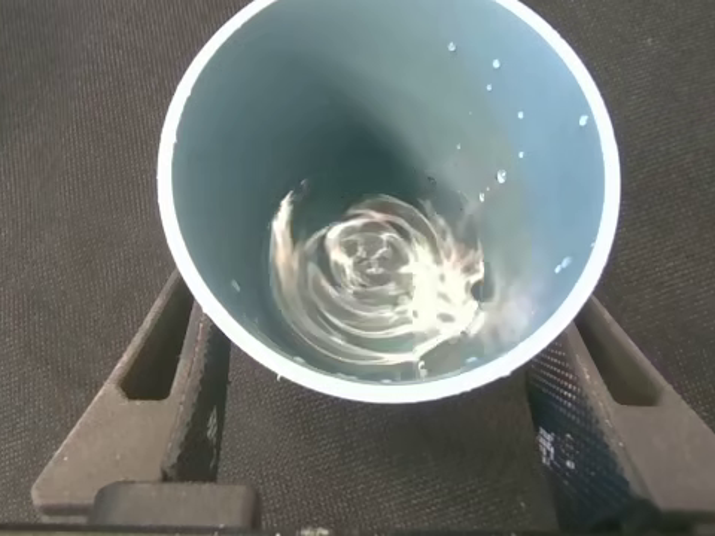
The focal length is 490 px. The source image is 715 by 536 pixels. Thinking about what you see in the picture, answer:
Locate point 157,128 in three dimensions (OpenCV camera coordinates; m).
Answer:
(-0.079, -0.055, 0.187)

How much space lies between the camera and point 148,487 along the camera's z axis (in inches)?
2.62

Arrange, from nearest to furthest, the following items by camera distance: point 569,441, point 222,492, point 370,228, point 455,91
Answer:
point 222,492 → point 569,441 → point 455,91 → point 370,228

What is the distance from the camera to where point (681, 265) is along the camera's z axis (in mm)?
176

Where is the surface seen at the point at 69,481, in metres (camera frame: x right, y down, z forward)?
(-0.042, 0.031, 0.068)

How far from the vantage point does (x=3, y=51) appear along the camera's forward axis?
0.655ft

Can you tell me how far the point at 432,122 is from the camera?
0.127 meters

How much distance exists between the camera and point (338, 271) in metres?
0.158

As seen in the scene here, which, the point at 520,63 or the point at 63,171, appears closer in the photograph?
the point at 520,63

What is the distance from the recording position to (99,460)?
2.80 inches

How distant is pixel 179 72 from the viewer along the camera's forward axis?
195 mm

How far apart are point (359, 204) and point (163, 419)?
0.329ft

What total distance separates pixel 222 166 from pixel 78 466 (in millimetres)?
63

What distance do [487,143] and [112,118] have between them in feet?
0.494

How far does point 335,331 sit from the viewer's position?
0.505 ft

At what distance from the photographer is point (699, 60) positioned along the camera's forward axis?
0.192 m

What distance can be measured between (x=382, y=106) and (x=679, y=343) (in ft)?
0.435

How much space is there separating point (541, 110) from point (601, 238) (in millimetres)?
33

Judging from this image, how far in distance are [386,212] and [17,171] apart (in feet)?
0.486

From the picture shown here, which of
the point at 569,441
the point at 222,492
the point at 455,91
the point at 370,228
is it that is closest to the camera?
the point at 222,492

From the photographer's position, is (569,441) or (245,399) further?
(245,399)

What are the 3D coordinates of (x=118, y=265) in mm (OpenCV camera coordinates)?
(-88, -1, 173)

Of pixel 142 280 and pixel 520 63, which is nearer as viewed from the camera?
pixel 520 63
